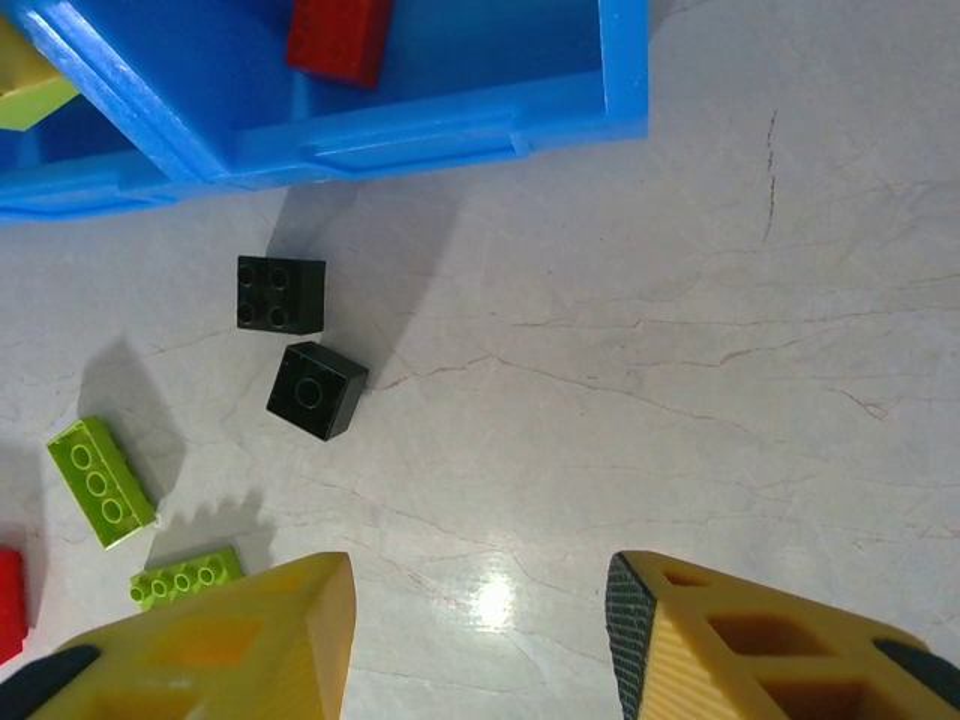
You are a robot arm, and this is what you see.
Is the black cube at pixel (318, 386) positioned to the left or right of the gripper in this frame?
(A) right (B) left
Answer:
(B) left
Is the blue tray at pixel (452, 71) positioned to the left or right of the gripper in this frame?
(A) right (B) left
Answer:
(B) left
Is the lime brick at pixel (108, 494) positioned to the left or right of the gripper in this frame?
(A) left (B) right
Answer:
(A) left
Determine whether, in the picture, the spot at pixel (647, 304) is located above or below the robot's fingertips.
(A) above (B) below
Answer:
(A) above
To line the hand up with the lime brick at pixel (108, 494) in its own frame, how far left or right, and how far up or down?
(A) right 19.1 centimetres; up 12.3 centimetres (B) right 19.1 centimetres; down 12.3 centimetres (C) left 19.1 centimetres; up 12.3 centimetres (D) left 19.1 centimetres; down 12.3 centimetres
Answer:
(D) left 19.1 centimetres; down 12.3 centimetres
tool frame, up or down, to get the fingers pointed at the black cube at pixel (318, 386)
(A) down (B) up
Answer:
(A) down
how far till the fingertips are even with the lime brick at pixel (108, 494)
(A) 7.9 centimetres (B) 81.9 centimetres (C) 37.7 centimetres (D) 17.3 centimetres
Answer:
(D) 17.3 centimetres
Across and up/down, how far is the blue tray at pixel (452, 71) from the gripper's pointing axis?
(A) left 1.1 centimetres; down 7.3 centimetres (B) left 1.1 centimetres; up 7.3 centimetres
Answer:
(B) left 1.1 centimetres; up 7.3 centimetres
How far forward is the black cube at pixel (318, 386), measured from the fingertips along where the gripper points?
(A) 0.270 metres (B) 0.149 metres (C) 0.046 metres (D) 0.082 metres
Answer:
(B) 0.149 metres
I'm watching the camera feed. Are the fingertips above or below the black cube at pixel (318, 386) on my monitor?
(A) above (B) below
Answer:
(B) below
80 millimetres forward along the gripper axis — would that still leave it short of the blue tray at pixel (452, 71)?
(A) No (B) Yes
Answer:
(B) Yes
